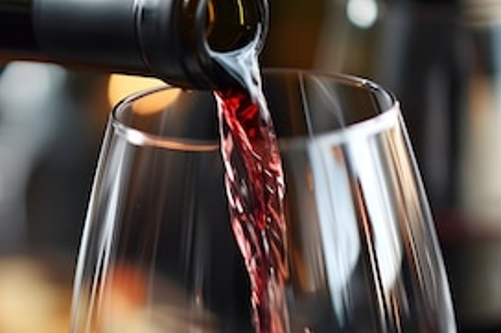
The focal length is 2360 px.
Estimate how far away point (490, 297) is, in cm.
76.0
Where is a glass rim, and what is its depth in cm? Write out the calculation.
Location: (282, 142)
Edge pixels: (109, 124), (396, 105)
Span in the image = sqrt((396 - 109)^2 + (124 - 105)^2) = 288 px
Physical span: about 7.1 cm
Depth = focal length * physical span / span in the image = 2360 * 7.1 / 288 = 58.2 cm
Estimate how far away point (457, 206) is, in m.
0.766
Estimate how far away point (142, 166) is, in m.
0.597
